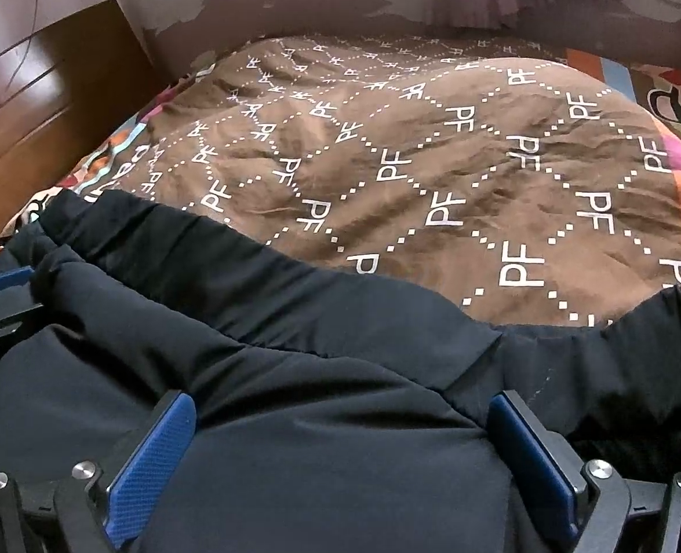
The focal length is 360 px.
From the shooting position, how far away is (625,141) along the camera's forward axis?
18.2 cm

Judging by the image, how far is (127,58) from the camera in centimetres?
88.7

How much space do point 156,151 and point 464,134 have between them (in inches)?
15.18

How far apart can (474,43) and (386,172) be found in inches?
21.44

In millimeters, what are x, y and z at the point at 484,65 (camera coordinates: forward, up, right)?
(286, 210, 141)

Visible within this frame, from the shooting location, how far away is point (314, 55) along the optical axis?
0.595 m

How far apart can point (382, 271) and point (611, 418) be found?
0.522 feet

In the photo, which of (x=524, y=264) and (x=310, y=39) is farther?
(x=310, y=39)

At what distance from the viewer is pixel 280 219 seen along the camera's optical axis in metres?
0.289

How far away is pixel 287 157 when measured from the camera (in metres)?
0.328

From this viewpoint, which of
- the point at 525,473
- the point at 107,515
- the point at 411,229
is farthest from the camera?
the point at 411,229

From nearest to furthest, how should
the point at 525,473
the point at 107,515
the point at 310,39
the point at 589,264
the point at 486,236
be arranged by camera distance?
the point at 107,515 → the point at 525,473 → the point at 589,264 → the point at 486,236 → the point at 310,39

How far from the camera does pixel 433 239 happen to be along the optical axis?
220mm

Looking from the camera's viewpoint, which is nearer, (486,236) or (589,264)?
(589,264)

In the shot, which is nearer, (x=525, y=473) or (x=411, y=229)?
(x=525, y=473)

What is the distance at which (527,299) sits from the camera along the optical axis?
17.1cm

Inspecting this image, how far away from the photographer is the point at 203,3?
2.697 ft

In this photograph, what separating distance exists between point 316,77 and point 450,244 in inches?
17.67

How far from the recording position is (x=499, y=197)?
0.706 ft

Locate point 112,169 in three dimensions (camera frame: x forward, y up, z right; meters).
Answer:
(0.559, 0.210, -0.435)

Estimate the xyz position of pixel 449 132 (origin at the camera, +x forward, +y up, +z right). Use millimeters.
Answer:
(265, 118, 88)

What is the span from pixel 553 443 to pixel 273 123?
380 mm

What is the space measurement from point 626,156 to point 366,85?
0.291 metres
